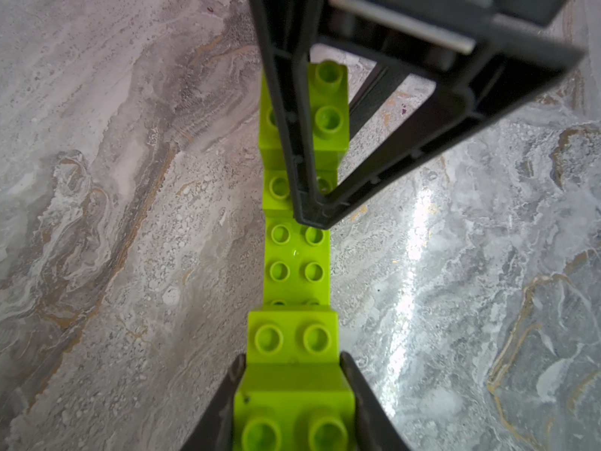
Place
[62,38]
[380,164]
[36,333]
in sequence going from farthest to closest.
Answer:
[62,38] → [36,333] → [380,164]

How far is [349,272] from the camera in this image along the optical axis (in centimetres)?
16.1

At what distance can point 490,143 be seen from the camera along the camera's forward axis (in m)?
0.179

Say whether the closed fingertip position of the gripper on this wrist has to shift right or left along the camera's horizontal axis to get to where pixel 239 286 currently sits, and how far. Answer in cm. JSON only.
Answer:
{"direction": "left", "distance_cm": 3.5}

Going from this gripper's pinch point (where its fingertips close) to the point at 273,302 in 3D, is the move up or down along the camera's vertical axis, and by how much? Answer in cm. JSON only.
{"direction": "up", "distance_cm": 2.0}

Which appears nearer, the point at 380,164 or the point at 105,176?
the point at 380,164

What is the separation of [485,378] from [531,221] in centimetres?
10.1

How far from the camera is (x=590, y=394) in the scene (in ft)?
0.532

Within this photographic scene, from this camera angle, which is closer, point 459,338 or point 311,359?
point 311,359

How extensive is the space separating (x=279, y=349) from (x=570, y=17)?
0.999 feet

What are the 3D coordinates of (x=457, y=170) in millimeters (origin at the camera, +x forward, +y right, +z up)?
(175, 107, 35)

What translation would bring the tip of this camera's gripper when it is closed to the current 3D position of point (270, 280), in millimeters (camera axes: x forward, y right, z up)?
(8, -10, 28)

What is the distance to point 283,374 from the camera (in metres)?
0.076

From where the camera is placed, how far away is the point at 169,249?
0.155m

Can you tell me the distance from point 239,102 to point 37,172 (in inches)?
5.28

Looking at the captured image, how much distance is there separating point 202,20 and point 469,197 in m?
0.218

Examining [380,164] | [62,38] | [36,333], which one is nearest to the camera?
[380,164]

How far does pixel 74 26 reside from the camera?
6.65 inches

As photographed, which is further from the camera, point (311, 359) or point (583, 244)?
point (583, 244)

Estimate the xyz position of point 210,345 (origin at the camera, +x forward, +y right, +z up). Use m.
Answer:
(0.150, -0.054, -0.067)

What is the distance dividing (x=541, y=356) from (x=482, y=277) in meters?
0.056

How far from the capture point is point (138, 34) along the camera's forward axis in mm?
171

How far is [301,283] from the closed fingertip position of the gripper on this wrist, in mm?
28

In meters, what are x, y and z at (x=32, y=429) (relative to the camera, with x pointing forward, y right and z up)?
(0.138, -0.150, -0.107)

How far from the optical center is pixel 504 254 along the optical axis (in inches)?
6.68

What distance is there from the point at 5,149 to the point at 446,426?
0.316 metres

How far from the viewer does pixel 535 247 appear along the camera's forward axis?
172mm
